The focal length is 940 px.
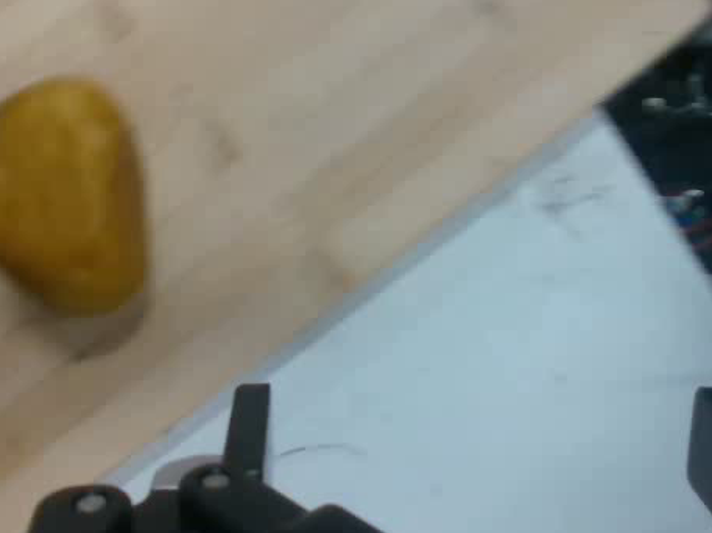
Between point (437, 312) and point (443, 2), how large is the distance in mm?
127

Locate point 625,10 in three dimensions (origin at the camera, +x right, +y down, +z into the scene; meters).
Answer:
(0.108, -0.103, 0.383)

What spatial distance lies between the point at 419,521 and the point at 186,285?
0.131 m

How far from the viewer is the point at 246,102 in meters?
0.385

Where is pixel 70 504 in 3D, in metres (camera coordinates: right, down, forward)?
(-0.037, 0.031, 0.122)

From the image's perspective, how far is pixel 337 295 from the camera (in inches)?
14.87

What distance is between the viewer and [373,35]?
1.265 ft

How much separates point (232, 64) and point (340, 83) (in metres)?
0.045

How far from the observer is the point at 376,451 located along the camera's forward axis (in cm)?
37.5

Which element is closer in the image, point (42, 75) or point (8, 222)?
point (8, 222)

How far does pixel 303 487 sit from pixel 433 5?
20.1cm

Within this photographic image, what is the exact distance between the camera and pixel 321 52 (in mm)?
386

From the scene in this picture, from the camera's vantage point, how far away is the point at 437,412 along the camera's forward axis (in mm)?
375

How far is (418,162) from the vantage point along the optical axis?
14.98 inches

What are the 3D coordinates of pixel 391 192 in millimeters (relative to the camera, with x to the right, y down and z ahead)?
(14, -30, 380)

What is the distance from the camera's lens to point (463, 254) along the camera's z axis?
380mm

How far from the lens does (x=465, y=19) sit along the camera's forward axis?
15.15 inches

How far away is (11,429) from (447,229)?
0.634 ft

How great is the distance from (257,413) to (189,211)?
0.763ft
